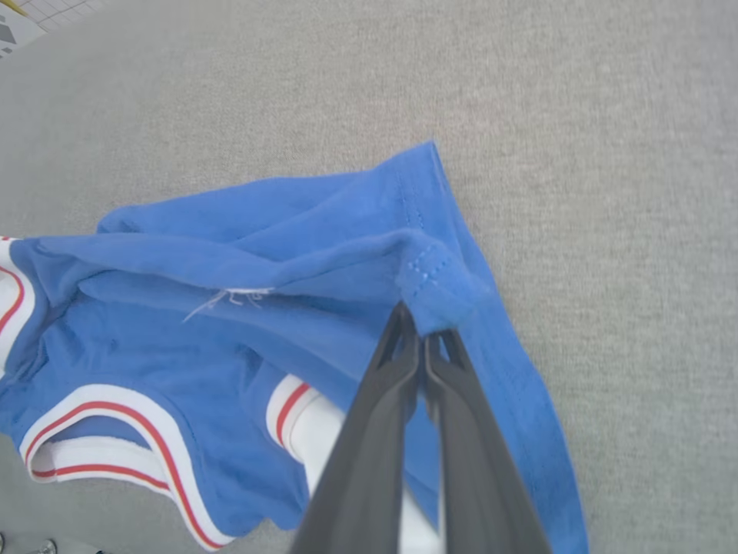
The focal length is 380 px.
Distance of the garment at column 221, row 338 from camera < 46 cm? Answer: yes
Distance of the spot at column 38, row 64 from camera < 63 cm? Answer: yes
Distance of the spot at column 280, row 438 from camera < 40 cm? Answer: yes
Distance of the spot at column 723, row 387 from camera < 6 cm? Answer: no
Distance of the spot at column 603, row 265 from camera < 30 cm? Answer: yes
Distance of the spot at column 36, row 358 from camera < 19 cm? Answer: no
